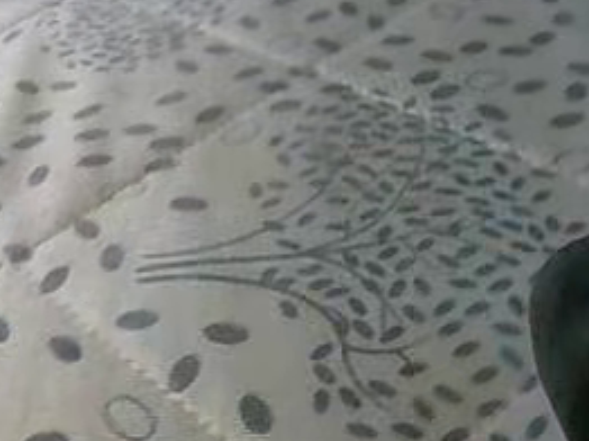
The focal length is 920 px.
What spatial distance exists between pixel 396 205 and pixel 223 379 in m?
0.061

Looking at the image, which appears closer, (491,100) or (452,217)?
(452,217)

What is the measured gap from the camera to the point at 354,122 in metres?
0.237

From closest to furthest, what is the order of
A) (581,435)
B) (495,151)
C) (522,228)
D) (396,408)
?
(581,435), (396,408), (522,228), (495,151)

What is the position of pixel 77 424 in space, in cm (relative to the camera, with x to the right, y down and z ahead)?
(-4.1, 3.8, 16.8)

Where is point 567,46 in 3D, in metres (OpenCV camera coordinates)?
(0.073, -0.047, 0.259)

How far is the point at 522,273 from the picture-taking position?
0.191m

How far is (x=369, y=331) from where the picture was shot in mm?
181

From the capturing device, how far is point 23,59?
27.8cm

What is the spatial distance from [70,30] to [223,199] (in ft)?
0.356

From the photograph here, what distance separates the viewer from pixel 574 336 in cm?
9.5

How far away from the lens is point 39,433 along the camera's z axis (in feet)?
0.546

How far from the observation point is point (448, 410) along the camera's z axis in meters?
0.165

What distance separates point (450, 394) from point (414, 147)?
7.6 centimetres

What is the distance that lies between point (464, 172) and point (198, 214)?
6.2 cm

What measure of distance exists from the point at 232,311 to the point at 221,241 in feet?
0.072

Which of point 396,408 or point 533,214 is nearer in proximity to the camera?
point 396,408

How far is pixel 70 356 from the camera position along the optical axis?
0.592 feet

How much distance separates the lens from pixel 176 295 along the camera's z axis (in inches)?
7.56

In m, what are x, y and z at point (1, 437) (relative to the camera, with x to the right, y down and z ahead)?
(-0.055, 0.041, 0.166)

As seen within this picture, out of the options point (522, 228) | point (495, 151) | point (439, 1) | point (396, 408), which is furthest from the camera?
point (439, 1)

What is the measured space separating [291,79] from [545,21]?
76 millimetres

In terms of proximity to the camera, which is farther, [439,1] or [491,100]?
[439,1]
